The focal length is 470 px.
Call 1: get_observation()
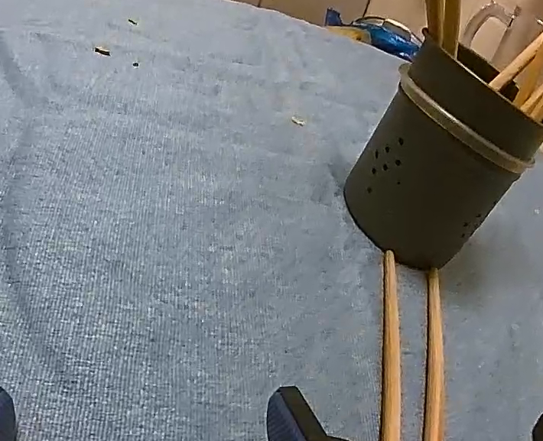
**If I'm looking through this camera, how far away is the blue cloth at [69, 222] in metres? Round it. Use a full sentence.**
The range from the camera to the blue cloth at [69, 222] is 0.17 metres.

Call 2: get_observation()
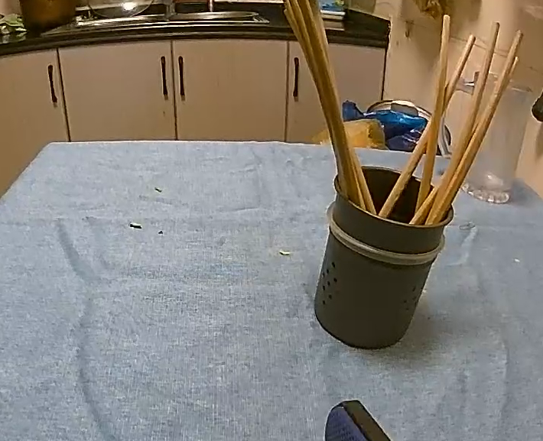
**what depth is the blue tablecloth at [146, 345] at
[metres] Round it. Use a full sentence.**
From the look of it, the blue tablecloth at [146, 345] is 0.29 metres from the camera.

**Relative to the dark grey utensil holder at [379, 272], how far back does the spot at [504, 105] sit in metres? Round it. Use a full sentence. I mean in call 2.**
Along the optical axis, the spot at [504, 105] is offset behind the dark grey utensil holder at [379, 272] by 0.23 metres.

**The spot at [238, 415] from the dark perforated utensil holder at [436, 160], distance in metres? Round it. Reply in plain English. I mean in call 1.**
Straight-line distance, the spot at [238, 415] to the dark perforated utensil holder at [436, 160]: 0.14 metres.

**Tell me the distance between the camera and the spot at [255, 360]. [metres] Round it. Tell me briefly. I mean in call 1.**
The spot at [255, 360] sits 0.16 metres from the camera.

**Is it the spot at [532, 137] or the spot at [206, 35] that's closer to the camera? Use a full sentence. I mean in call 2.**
For the spot at [532, 137] versus the spot at [206, 35], closer to the camera is the spot at [532, 137].

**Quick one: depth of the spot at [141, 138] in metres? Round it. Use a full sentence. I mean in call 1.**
The estimated depth of the spot at [141, 138] from the camera is 0.23 metres.

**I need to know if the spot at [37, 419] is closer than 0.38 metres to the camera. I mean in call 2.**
yes

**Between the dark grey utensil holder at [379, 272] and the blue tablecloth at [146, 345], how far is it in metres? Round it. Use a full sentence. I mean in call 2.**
The distance separating the blue tablecloth at [146, 345] and the dark grey utensil holder at [379, 272] is roughly 0.16 metres.

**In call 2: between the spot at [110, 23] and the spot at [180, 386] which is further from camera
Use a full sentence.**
Comparing the spot at [180, 386] and the spot at [110, 23], the more distant object is the spot at [110, 23].

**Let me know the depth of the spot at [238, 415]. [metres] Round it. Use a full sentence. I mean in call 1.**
From the lens, the spot at [238, 415] is about 0.14 metres away.

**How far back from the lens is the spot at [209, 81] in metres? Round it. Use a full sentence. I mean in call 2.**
The distance between the lens and the spot at [209, 81] is 1.47 metres.

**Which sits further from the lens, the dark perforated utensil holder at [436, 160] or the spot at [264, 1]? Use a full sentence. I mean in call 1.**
Of the spot at [264, 1] and the dark perforated utensil holder at [436, 160], the more distant from the viewpoint is the spot at [264, 1].

